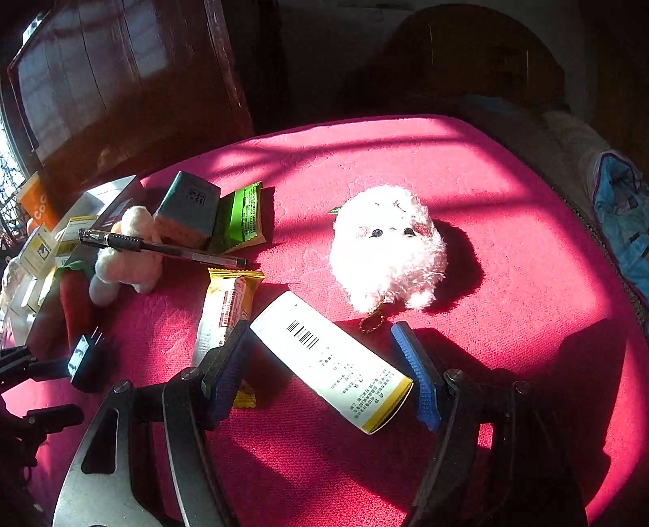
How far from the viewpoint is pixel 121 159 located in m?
0.333

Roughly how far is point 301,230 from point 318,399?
12.4 cm

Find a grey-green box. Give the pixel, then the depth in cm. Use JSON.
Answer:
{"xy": [188, 206], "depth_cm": 18.4}

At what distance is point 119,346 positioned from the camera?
0.470ft

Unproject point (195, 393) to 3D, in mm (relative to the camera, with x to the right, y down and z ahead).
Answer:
(-42, 43, 67)

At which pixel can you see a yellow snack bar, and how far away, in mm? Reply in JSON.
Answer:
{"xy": [227, 307], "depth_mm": 126}

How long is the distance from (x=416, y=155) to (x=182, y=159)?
1.247 ft

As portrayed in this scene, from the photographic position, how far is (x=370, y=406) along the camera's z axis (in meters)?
0.074

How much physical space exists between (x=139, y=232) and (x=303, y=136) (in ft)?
0.846

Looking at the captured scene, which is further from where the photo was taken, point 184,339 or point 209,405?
point 184,339

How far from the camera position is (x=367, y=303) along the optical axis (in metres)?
0.115

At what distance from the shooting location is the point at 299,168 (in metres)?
0.255

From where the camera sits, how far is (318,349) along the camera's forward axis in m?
0.088

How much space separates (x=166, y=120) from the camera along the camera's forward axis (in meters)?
0.305

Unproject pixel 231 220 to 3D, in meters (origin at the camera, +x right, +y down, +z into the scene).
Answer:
(-0.076, -0.037, 0.197)

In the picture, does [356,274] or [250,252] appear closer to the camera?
[356,274]

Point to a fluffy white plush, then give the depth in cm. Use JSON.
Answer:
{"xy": [385, 243], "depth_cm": 11.4}

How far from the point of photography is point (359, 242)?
0.396 ft

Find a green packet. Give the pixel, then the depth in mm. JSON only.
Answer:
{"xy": [243, 215], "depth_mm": 199}

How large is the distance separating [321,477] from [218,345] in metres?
0.082

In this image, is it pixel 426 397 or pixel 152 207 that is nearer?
pixel 426 397
